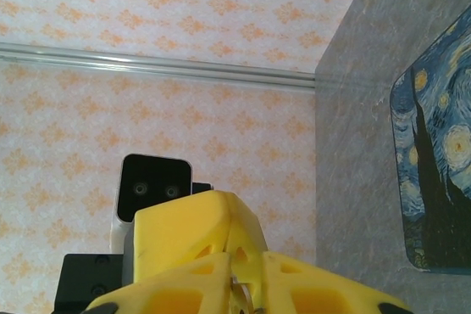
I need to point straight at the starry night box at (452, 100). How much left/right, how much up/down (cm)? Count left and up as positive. (-10.9, 1.6)
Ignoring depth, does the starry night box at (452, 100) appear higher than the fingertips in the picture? yes
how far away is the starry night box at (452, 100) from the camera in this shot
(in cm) 17.4
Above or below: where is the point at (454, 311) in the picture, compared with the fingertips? below
